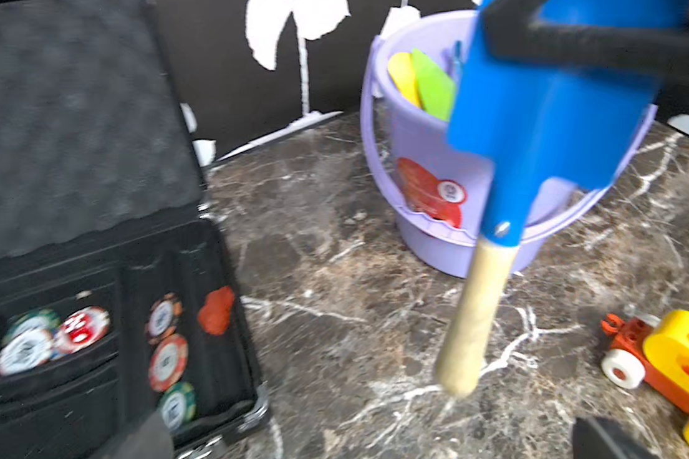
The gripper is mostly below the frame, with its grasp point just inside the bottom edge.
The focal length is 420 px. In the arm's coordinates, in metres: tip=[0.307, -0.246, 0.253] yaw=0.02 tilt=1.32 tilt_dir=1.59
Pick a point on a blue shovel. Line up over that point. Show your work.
Blue shovel: at (550, 121)
Where the gripper would land: below the image
Offset right in the image ≈ 0.061 m
Offset up in the image ≈ 0.082 m
Image right, in the arm's axes = (cos(yaw), sin(yaw)) = (cos(0.02), sin(0.02)) = (1.000, 0.020)
Image up, in the arm's axes = (-sin(yaw), cos(yaw)) = (-0.020, 1.000)
Move = offset right × image right + offset up × image up = 0.061 × (1.000, 0.020) + 0.082 × (-0.020, 1.000) = (0.059, 0.083) m
Goal = tip + move = (0.307, -0.246) + (0.059, 0.083) = (0.366, -0.163) m
Distance to move = √(0.059² + 0.083²) = 0.102 m
Lined up before moving (within 0.02 m)? 0.102 ≥ 0.02, so no
